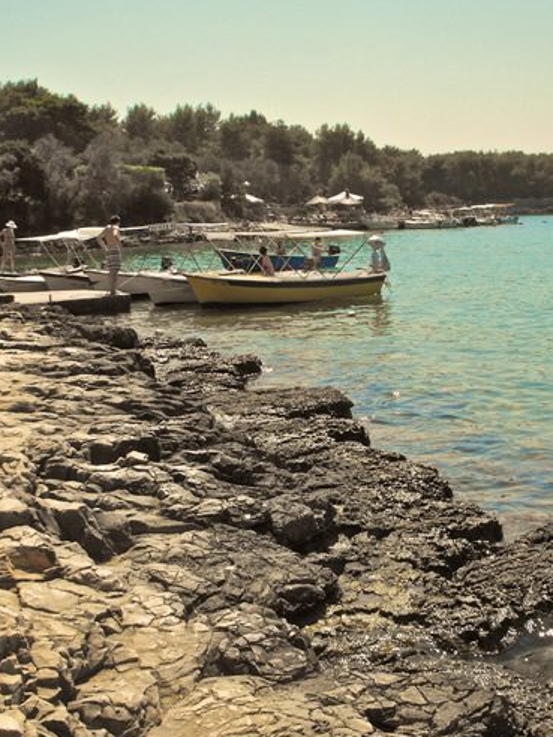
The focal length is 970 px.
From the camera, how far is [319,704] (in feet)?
16.2

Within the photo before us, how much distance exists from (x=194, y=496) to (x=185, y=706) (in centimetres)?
334

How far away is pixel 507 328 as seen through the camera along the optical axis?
85.9 ft

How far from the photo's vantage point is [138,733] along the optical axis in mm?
4573

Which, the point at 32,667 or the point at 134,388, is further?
the point at 134,388

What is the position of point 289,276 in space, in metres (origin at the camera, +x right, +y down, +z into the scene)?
(0.46, -3.14, 32.94)

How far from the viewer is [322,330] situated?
2628 cm

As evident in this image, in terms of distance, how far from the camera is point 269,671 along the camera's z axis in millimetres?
5358

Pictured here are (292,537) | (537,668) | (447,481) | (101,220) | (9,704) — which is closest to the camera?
(9,704)

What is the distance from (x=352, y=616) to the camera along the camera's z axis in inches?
279

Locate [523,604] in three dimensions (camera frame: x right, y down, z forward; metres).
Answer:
(1.91, 1.82, 7.50)

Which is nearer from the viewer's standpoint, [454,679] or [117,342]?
[454,679]

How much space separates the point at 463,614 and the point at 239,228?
39432 millimetres

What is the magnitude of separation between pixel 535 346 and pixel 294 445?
1264 centimetres

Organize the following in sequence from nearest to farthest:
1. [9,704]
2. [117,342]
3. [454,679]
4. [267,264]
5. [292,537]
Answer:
[9,704] < [454,679] < [292,537] < [117,342] < [267,264]

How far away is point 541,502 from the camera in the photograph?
1066 centimetres

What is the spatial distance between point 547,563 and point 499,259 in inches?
2143

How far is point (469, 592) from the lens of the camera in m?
7.75

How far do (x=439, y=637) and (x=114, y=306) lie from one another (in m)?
23.7

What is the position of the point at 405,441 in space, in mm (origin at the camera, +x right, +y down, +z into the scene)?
(1812, 1021, 13628)

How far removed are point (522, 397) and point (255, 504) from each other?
9183 mm

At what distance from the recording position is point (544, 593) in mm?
7638
